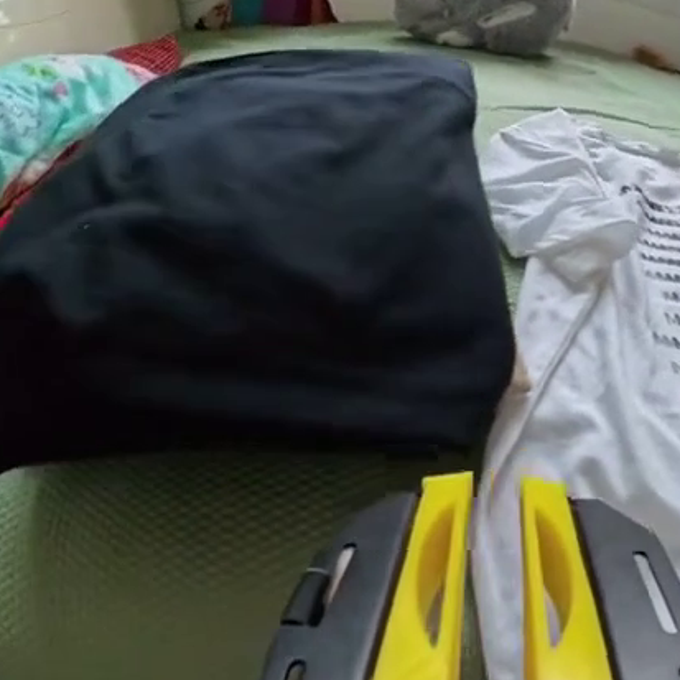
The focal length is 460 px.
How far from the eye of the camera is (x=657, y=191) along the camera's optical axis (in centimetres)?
52.3

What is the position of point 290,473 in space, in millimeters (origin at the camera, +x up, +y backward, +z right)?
(-79, -284, -32)

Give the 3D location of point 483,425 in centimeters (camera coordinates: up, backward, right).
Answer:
(-4.8, -25.8, 8.2)

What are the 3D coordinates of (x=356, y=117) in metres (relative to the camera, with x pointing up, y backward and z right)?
(0.171, -0.356, 0.002)

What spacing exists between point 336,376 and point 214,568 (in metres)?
0.13

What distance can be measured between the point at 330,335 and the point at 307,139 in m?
0.16

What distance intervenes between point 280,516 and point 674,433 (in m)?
0.27

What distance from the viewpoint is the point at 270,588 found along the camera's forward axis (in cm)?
24.2

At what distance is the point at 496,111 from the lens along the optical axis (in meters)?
0.73

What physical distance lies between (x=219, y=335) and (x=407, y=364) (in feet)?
0.32

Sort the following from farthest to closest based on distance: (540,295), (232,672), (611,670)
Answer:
(540,295), (232,672), (611,670)

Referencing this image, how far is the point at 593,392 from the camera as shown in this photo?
0.29 metres

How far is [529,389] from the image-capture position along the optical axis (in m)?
0.30

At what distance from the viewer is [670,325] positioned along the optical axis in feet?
1.10

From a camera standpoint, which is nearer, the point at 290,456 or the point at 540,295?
the point at 290,456

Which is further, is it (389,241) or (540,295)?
(540,295)

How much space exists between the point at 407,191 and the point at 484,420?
0.506ft

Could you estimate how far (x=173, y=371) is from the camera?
0.23 m

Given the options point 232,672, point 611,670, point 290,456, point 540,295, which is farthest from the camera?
point 540,295

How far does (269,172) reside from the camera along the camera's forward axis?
0.972ft

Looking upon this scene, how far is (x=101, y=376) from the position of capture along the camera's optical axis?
228 millimetres

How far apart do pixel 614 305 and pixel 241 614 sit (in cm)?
36.4

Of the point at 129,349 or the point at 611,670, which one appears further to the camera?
the point at 129,349
